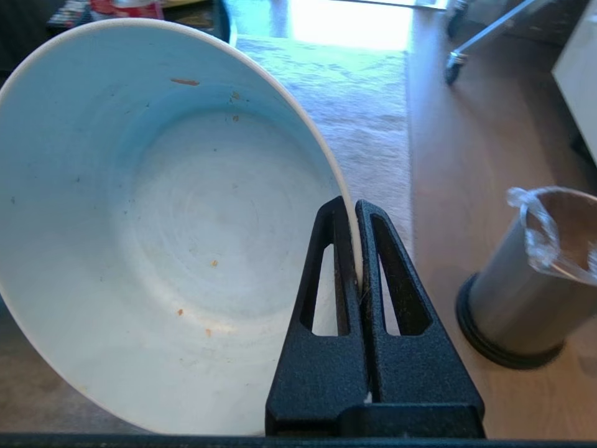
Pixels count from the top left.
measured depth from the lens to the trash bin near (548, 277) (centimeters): 63
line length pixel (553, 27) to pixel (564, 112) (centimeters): 49
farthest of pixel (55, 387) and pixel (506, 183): pixel (506, 183)
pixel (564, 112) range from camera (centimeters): 133
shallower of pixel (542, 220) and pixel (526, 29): pixel (542, 220)
